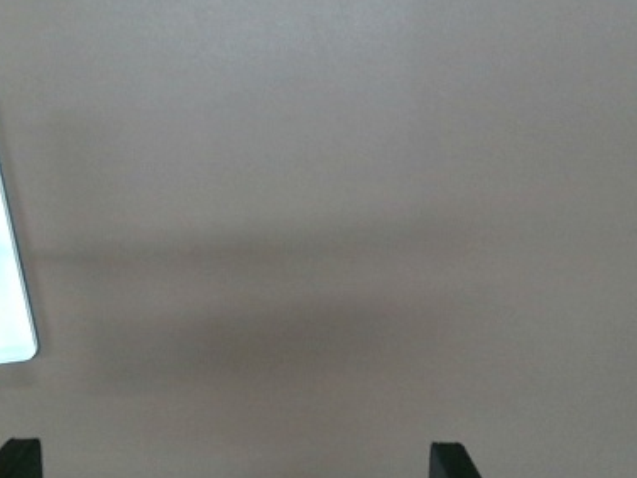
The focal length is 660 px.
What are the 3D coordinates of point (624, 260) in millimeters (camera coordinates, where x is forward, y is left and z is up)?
(596, -270, -19)

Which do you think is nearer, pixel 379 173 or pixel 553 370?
pixel 379 173

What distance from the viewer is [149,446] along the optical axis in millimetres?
610

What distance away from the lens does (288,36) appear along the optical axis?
0.53 m

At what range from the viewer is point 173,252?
56.7cm

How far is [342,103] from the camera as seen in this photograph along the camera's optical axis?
54.5cm

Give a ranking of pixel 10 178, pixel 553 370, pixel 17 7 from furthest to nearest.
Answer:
1. pixel 553 370
2. pixel 10 178
3. pixel 17 7

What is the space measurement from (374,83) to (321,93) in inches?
1.74

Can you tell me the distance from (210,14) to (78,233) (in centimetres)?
21.8

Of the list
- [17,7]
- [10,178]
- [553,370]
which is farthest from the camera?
[553,370]

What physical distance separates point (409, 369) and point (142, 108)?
330mm

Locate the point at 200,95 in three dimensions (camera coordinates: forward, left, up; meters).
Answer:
(0.535, 0.099, 0.120)

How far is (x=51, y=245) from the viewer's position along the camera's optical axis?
1.830 ft

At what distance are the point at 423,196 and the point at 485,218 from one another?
59 millimetres

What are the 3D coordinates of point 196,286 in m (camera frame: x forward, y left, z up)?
(0.575, 0.108, -0.041)

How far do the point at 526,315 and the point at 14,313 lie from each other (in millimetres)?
455

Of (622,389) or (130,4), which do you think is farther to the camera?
(622,389)

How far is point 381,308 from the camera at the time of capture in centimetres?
59.2

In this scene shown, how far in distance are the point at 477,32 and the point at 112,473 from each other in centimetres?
51.4

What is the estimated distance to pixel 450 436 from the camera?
2.058ft

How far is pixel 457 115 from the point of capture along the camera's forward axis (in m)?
0.55

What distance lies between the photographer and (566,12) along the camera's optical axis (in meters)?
0.54

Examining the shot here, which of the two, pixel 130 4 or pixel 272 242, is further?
pixel 272 242
